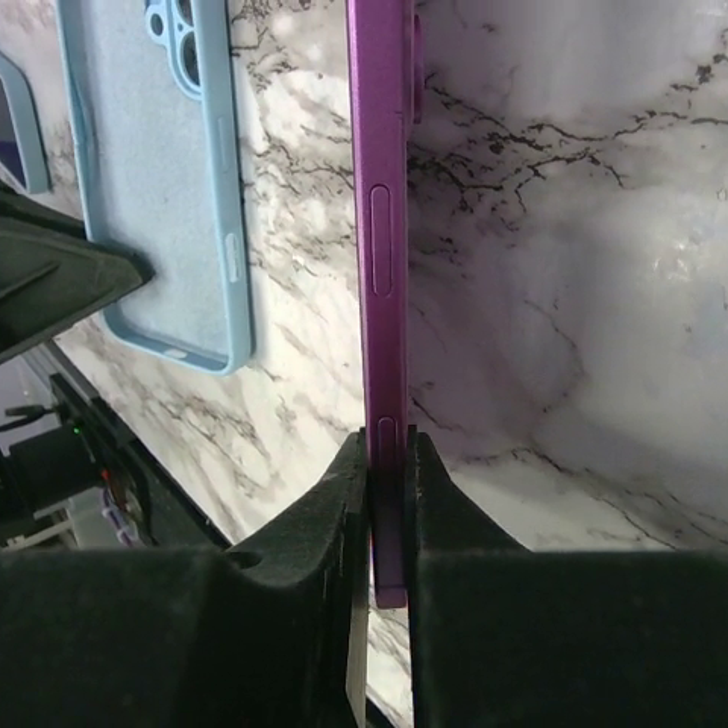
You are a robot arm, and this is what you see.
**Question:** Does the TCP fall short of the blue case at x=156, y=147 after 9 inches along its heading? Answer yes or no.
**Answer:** no

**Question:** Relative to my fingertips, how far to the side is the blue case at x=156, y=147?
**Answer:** left by 0.096 meters

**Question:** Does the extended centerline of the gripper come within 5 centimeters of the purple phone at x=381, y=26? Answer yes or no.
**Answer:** no

